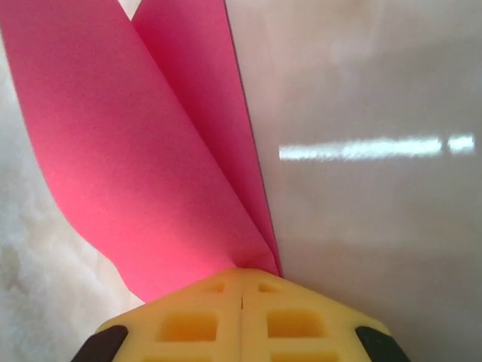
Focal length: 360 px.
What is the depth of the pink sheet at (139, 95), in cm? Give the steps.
Real span: about 5.0 cm
Edges: (25, 121), (237, 74)
Apparent span = sqrt((237 - 25)^2 + (121 - 74)^2) = 217 px
Distance from the camera = focal length * real span / apparent span = 360 * 5.0 / 217 = 8.3 cm
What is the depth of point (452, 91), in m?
0.065
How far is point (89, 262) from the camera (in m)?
0.145
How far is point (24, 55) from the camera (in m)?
0.079
